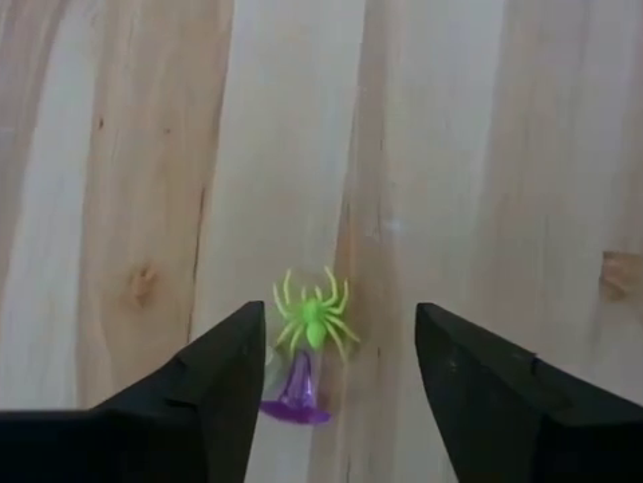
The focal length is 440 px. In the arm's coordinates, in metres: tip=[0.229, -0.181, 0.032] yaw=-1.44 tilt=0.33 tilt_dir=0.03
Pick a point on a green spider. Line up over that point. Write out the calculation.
Green spider: pixel (312, 315)
Where the gripper would land: (329, 300)
Offset right in the image ≈ -0.006 m
Offset up in the image ≈ -0.004 m
Image right, in the arm's axes = (cos(yaw), sin(yaw)) = (cos(-1.44), sin(-1.44)) = (0.130, -0.991)
Image up, in the arm's axes = (-sin(yaw), cos(yaw)) = (0.991, 0.130)
Move = offset right × image right + offset up × image up = -0.006 × (0.130, -0.991) + (-0.004) × (0.991, 0.130) = (-0.005, 0.005) m
Goal = tip + move = (0.229, -0.181) + (-0.005, 0.005) = (0.224, -0.176) m
Length of the move = √((-0.005)² + 0.005²) = 0.007 m
Lined up to begin with (within 0.02 m)? 0.007 < 0.02, so yes
